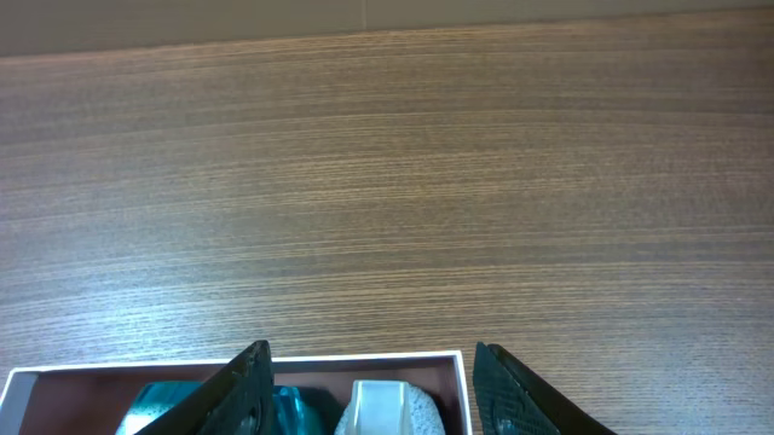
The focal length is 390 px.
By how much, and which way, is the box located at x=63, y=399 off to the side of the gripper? Left 140 millimetres
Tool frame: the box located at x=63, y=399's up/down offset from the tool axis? Down 72 millimetres
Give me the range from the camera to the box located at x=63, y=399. About 170 millimetres
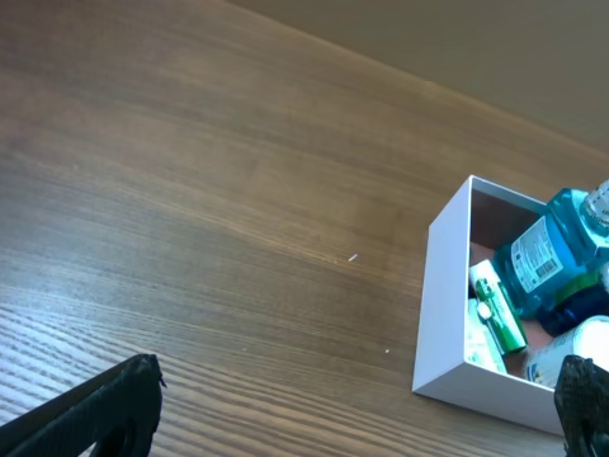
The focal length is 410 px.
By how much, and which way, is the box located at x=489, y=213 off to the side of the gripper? Right 135 millimetres
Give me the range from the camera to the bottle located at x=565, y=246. About 362 millimetres
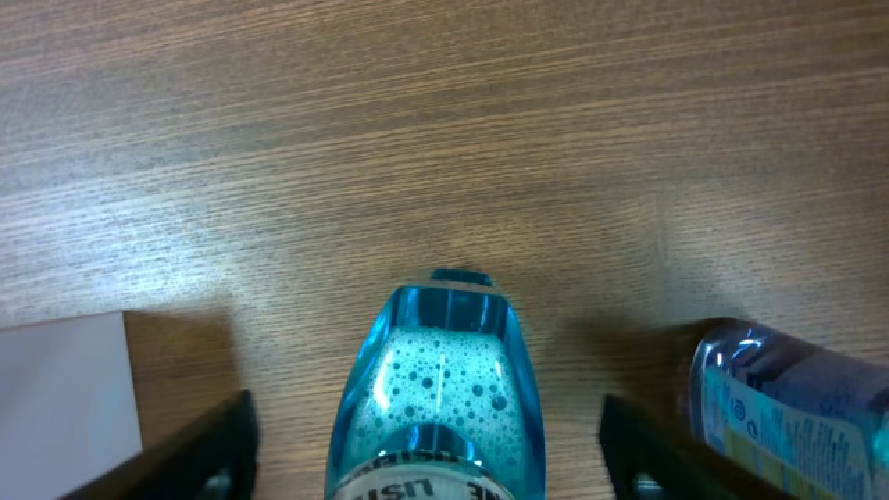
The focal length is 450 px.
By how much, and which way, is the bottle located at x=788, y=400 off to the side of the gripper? Right 107 millimetres
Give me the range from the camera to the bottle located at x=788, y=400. About 138 millimetres
